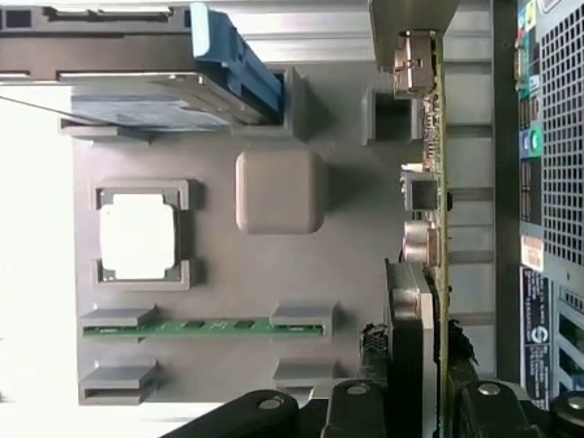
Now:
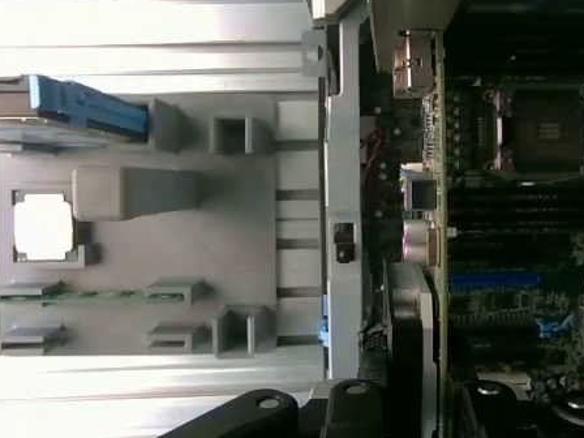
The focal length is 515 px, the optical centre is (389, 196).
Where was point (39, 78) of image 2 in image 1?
[209, 12]
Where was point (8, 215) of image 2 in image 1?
[91, 221]
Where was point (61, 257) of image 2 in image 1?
[160, 276]
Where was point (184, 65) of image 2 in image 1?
[313, 28]
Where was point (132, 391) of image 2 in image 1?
out of view
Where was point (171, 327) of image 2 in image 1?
[296, 368]
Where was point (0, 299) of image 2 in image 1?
[84, 331]
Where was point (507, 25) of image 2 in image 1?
out of view
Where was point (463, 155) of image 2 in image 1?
out of view
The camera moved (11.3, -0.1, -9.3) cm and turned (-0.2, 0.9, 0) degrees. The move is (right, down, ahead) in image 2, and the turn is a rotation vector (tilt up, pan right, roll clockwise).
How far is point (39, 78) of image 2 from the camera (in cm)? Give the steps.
Same point in image 1: (209, 12)
Lens distortion: small
Without the rotation = (209, 12) rotated by (0.2, -0.9, 0) degrees = (200, 9)
Shift in x = 200 − 39 = 161 px
Pixels from centre = 200 − 389 = -189 px
Depth = (focal length × move right − pixels from centre × move ahead) / shift = (515 × 11.3 − (-189) × (-9.3)) / 161 = (5819.5 − 1757.7) / 161 = 4061.8 / 161 = 25.2 cm
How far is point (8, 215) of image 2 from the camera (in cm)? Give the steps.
Same point in image 1: (91, 221)
Lens distortion: too large to triangulate
Depth ≈ 40.1 cm
